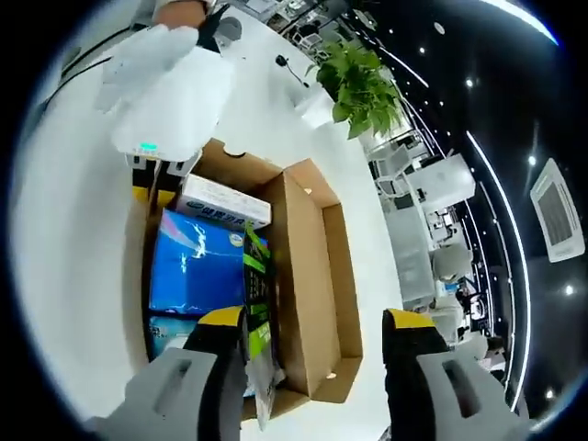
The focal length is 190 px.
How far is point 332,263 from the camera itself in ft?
1.128

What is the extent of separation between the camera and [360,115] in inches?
20.04

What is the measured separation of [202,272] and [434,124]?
6.481m

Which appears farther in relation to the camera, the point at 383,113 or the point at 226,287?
the point at 383,113

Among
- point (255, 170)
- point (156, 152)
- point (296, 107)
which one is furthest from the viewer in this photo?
point (296, 107)

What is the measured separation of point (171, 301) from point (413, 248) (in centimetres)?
92.9

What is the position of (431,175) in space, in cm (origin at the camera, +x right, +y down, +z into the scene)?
(333.8, -126.5, 429.6)

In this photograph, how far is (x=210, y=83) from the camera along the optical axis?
7.9 cm

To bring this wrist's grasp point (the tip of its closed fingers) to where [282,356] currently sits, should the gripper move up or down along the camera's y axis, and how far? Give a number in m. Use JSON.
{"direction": "down", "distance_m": 0.099}

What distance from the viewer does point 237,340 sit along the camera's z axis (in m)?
0.071

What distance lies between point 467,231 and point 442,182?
5.119ft

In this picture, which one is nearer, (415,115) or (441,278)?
(441,278)

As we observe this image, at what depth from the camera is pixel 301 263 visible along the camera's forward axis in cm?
23.5

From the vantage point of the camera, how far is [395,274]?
74.8 cm

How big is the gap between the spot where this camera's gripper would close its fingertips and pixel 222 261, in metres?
0.111

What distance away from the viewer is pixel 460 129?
10.881 feet

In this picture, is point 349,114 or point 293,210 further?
point 349,114

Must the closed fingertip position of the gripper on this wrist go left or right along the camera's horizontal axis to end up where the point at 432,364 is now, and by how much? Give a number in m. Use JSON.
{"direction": "right", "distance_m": 0.037}

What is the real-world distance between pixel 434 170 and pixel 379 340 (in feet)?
17.288

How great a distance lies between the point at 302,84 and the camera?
73.1 cm

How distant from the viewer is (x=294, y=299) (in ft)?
0.648

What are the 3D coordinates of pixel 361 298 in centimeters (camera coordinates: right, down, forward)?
(14.7, 19.8, 47.3)

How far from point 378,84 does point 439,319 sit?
2.152 meters

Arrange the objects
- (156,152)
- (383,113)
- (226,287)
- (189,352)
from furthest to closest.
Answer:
(383,113), (226,287), (156,152), (189,352)

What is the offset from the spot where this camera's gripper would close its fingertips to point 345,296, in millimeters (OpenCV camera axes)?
(58, 73, 191)

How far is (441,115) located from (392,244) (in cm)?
543.6

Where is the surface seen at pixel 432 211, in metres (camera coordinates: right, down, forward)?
(3.317, -0.304, 4.335)
